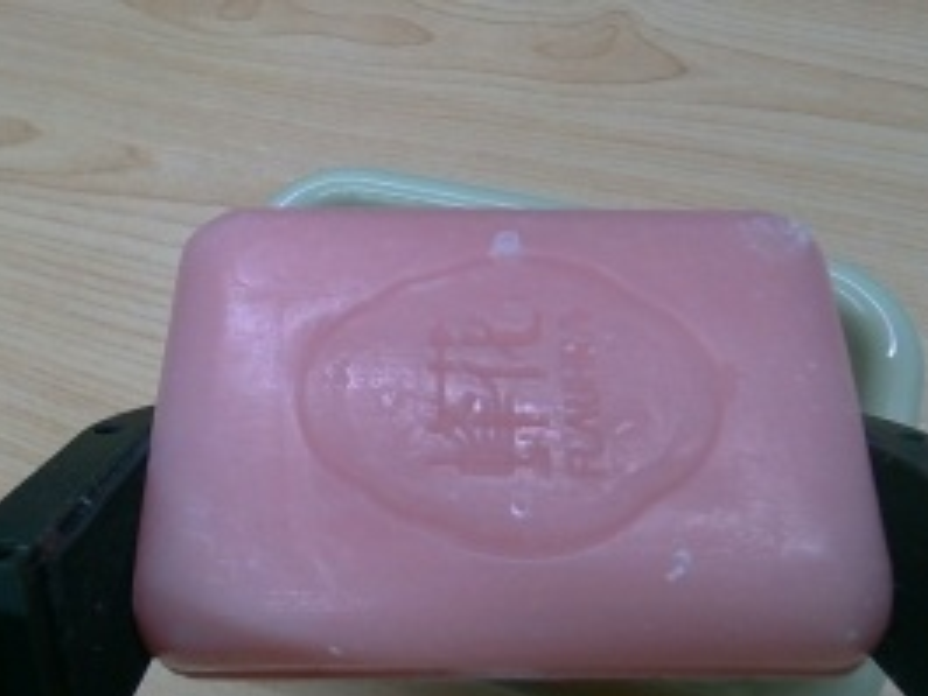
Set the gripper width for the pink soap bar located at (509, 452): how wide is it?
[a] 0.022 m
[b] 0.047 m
b

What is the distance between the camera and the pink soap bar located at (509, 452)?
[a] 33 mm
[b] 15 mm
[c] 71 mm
c

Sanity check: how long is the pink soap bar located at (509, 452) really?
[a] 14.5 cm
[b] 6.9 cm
b

